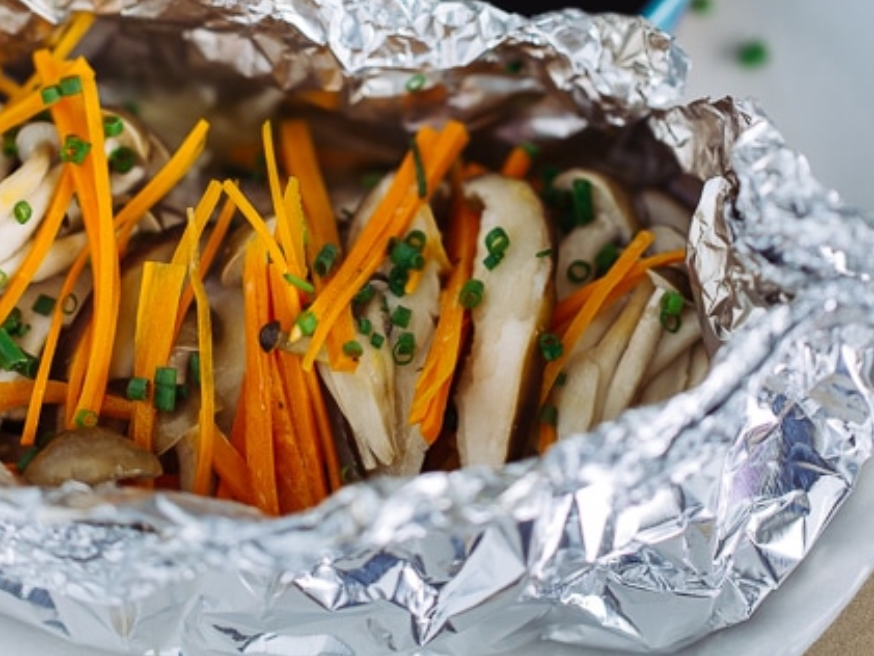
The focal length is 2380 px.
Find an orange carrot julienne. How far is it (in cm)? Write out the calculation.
Pixel: (385, 227)
Opposite edges: (304, 364), (455, 121)
Apparent size = sqrt((455 - 304)**2 + (364 - 121)**2) = 286 px
Actual size ~ 4.6 cm
Distance = focal length * actual size / apparent size = 2380 * 4.6 / 286 = 38.3 cm
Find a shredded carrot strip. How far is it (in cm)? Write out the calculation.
Pixel: (258, 383)
Opposite edges: (252, 241), (264, 511)
Apparent size = sqrt((264 - 252)**2 + (511 - 241)**2) = 270 px
Actual size ~ 4.1 cm
Distance = focal length * actual size / apparent size = 2380 * 4.1 / 270 = 36.1 cm
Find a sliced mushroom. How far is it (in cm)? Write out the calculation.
Pixel: (505, 322)
Opposite edges: (490, 463), (517, 181)
Apparent size = sqrt((517 - 490)**2 + (463 - 181)**2) = 283 px
Actual size ~ 4.4 cm
Distance = focal length * actual size / apparent size = 2380 * 4.4 / 283 = 37.0 cm
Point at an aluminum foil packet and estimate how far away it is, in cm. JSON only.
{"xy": [372, 544], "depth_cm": 33.7}
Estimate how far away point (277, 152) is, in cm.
40.6
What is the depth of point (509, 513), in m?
0.34
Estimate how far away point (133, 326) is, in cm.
37.8
